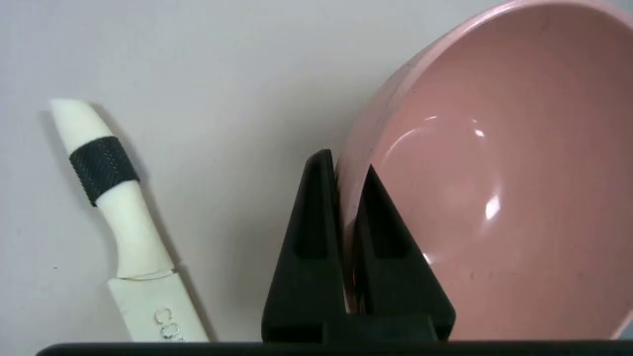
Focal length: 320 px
### Need depth of the white utensil at pixel (119,227) from the camera. Answer in a sentence.
It's roughly 16.0 cm from the lens.

### Of the point at (328,185) and the point at (163,92), which lies nearer to the camera? Answer in a sentence.
It looks like the point at (328,185) is nearer.

### More than 7 cm between the camera and the point at (26,94)? Return a boolean.
True

### What is the distance between the point at (328,185) and the white utensil at pixel (119,227), measured point to point? Tell me briefly.
roughly 12.0 cm

### Where along the depth axis is the point at (149,22), counting from the camera? Answer in a sentence.
It's about 21.5 cm away.

